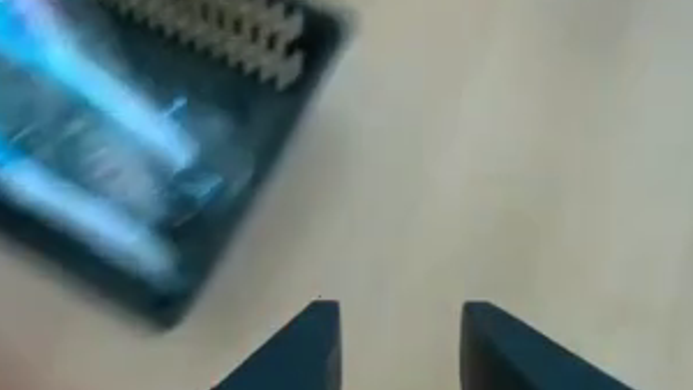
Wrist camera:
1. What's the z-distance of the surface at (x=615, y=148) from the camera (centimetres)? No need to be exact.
28
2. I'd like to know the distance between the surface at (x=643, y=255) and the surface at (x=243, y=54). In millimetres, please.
159
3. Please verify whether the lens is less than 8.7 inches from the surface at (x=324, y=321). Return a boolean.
True
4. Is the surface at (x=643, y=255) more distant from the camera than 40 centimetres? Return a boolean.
False
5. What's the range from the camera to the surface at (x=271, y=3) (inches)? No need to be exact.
10
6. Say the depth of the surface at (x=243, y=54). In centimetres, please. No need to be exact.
27
